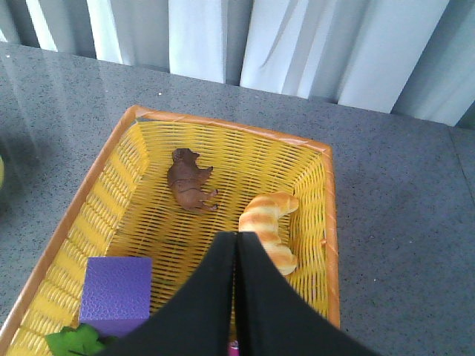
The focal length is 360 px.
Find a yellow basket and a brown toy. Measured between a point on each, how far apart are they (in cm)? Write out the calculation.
Yellow basket: pixel (122, 213), depth ≈ 45.5 cm
Brown toy: pixel (185, 177), depth ≈ 47.3 cm
Offset across the image ≈ 8.7 cm
Depth offset = 47.3 - 45.5 = 1.8 cm
Total distance = √(offset across the image² + depth offset²) = √(8.7² + 1.8²) = 8.9 cm
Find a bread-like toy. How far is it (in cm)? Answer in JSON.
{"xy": [261, 214], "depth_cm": 44.1}
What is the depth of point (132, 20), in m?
0.618
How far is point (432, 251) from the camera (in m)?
0.496
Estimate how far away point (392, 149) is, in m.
0.613
